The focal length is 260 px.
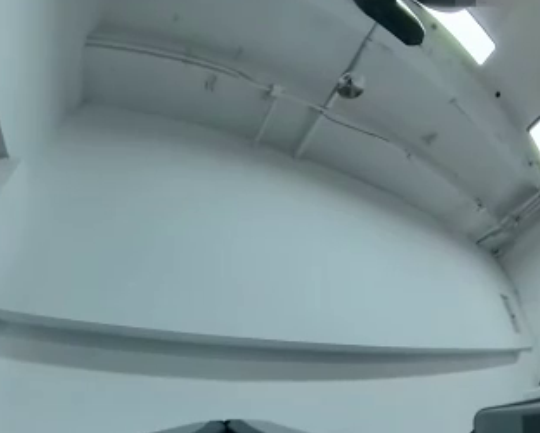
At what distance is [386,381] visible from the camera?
52.55 inches

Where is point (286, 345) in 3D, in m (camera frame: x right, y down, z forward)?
(0.092, 0.584, 1.107)

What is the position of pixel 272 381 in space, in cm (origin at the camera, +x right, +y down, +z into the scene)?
(3.7, 74.5, 103.9)

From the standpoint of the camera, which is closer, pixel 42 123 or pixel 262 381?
pixel 262 381

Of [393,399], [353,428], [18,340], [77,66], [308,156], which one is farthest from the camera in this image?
[308,156]

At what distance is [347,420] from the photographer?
3.463 ft

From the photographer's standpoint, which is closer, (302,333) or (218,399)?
(218,399)

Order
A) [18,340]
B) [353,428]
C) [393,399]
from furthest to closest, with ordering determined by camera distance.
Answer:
[393,399] → [353,428] → [18,340]

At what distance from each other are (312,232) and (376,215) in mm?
888

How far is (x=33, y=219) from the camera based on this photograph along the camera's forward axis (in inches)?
34.94

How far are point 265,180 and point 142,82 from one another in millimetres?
1120

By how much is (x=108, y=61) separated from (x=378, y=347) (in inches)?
96.75

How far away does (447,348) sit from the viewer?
63.03 inches

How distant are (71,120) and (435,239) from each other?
11.031ft

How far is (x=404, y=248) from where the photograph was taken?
2127 millimetres

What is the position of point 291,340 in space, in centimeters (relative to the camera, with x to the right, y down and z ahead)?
(10.9, 53.1, 105.8)

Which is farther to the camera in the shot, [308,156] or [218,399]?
[308,156]

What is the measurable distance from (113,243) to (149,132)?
3.255ft

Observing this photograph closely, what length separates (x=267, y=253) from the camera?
1.36 meters

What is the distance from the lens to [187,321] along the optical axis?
2.973 ft

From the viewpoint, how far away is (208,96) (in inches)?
73.59

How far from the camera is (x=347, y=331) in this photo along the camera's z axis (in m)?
1.24

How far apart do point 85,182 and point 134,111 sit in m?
0.89
